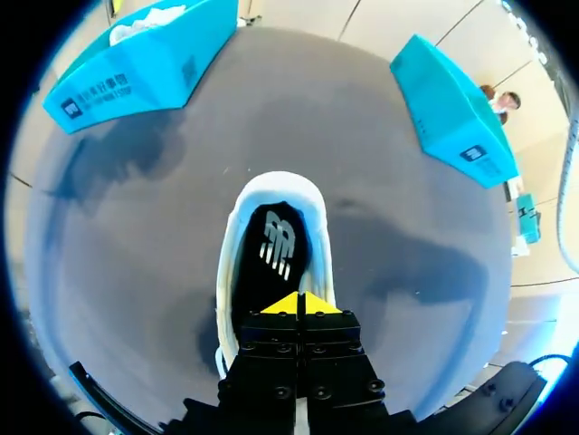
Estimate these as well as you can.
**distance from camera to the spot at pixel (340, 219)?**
Roughly 0.222 meters.

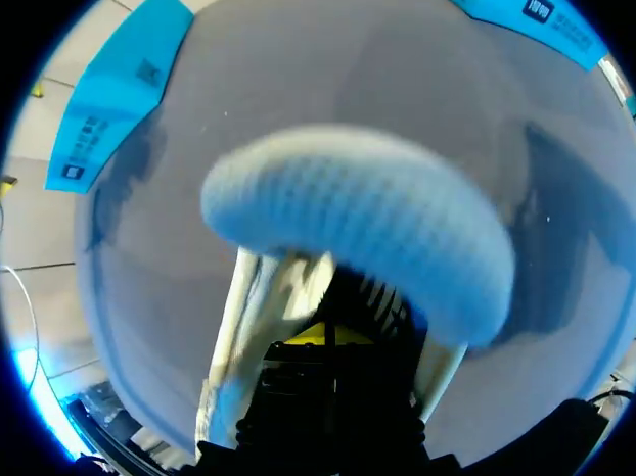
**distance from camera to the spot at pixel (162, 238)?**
Roughly 0.176 meters.

